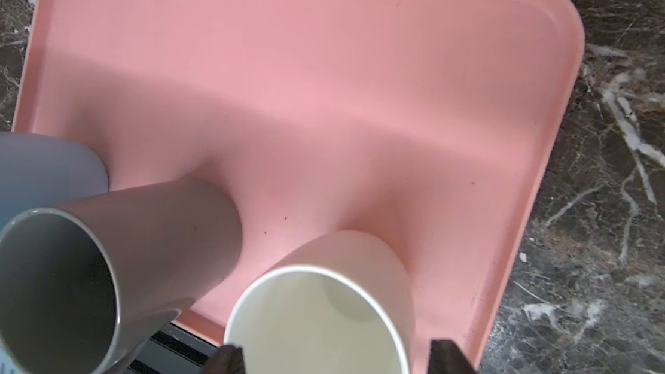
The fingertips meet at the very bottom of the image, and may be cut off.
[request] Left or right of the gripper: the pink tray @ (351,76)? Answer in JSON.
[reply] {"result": "right"}
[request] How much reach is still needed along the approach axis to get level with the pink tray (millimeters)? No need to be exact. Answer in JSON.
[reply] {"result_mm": 188}
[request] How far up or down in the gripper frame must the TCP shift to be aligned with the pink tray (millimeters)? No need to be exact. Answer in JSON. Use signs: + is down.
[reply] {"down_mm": -2}
